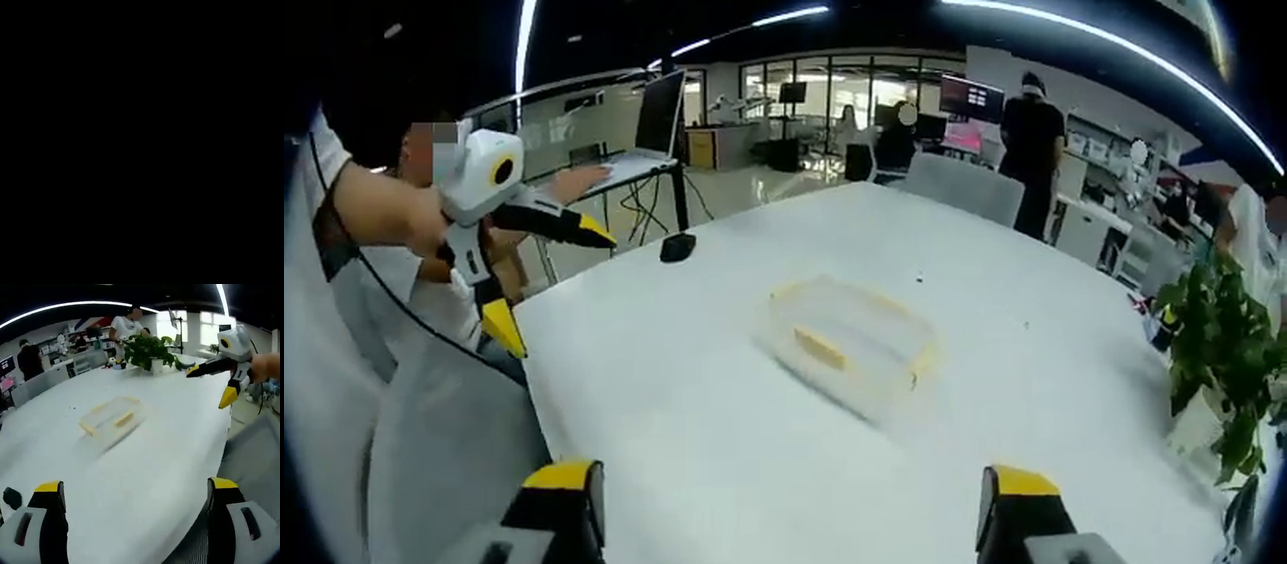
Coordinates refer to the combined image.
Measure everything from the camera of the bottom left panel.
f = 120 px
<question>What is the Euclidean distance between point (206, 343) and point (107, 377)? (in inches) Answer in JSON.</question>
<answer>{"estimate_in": 209.0}</answer>
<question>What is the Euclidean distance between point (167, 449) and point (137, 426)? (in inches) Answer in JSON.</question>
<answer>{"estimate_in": 5.0}</answer>
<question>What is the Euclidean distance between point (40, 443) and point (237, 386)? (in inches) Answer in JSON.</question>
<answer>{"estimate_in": 23.5}</answer>
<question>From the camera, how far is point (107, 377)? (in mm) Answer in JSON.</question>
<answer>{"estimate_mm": 830}</answer>
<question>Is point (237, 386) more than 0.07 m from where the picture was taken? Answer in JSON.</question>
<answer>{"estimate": true}</answer>
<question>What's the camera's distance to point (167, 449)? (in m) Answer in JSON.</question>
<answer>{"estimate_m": 0.322}</answer>
